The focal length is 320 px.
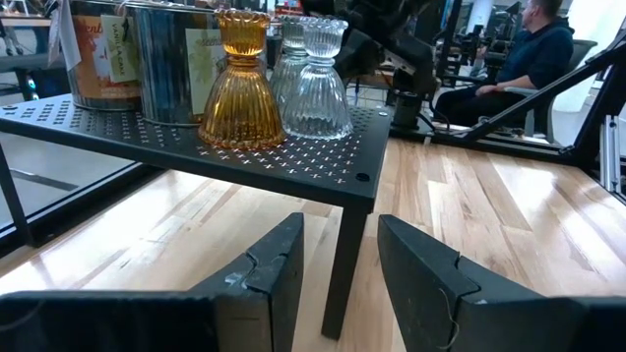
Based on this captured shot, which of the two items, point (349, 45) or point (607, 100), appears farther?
point (607, 100)

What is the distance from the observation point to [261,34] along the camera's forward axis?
0.223 metres

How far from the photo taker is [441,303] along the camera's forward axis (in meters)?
0.065

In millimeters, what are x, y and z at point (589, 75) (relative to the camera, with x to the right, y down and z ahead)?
(538, -197, 612)

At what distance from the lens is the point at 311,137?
0.263 m

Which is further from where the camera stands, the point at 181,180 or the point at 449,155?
the point at 449,155

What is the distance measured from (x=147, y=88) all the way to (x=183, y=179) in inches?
8.81

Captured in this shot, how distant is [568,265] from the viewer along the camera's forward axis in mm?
354

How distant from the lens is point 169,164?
0.219m

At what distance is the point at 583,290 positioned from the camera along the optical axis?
0.320 meters

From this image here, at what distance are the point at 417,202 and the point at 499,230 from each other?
109 mm

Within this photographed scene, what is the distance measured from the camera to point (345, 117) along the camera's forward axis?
27.9 centimetres

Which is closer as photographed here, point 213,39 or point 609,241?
point 213,39

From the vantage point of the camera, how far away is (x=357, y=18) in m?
0.352

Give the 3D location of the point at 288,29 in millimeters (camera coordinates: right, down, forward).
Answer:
(-19, -117, 253)

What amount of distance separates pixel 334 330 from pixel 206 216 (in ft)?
0.702

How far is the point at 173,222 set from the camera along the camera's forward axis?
14.62 inches

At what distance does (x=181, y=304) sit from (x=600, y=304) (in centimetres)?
4.6

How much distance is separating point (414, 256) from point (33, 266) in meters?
0.360

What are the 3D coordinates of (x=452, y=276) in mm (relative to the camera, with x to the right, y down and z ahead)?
(28, 21, 64)

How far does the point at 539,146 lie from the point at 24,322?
0.846m

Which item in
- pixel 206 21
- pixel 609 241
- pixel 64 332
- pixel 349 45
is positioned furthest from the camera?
pixel 609 241

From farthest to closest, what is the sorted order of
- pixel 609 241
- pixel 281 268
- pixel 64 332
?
pixel 609 241 > pixel 281 268 > pixel 64 332
